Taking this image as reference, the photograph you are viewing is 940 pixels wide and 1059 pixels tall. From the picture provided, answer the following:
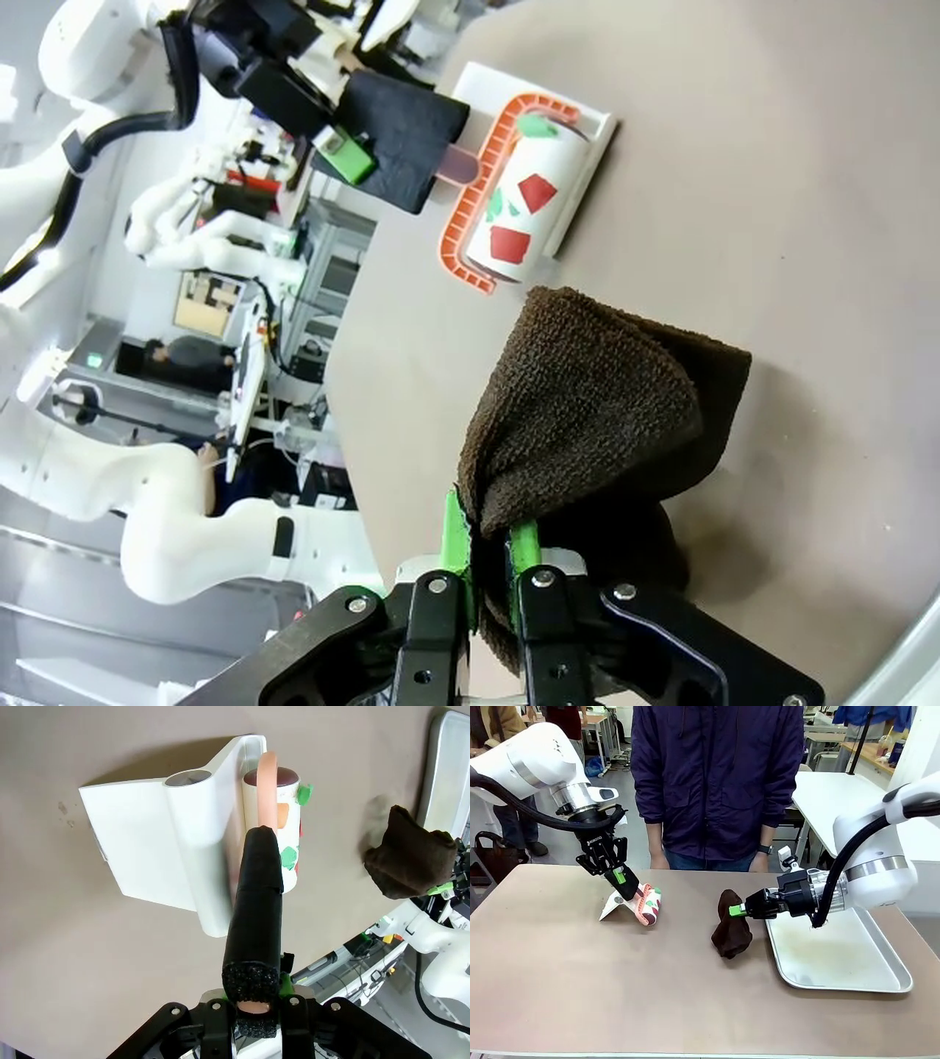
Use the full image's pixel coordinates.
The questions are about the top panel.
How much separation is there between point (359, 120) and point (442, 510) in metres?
0.298

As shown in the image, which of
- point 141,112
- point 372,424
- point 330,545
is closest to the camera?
point 141,112

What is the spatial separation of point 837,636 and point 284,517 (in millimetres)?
643

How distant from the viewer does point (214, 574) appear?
0.568 m

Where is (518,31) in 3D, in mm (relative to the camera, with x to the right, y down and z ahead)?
(56, -369, 523)

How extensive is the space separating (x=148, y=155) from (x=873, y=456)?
546.2 centimetres

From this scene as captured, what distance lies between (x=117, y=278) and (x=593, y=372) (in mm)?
5774

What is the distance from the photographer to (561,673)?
7.7 centimetres

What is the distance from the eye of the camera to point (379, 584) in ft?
2.290

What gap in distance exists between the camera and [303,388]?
7.445ft

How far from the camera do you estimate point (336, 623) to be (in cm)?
8.9

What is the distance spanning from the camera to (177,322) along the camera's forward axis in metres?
2.678

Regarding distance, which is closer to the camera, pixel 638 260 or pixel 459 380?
pixel 638 260

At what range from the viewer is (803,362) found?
18.9 centimetres

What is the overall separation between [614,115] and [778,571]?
0.290 meters

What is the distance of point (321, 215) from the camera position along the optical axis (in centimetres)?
209.1

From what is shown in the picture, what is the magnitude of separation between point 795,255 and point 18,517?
4.085 metres

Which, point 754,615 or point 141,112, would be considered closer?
point 754,615

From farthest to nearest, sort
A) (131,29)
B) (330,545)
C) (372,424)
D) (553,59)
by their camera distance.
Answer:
(330,545) > (372,424) > (553,59) > (131,29)

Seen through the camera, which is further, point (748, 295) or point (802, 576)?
point (748, 295)

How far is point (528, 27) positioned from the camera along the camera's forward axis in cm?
50.2

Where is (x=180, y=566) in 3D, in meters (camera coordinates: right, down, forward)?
(-0.338, 0.240, 0.538)

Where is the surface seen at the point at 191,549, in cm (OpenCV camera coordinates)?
(-33.0, 22.2, 55.5)
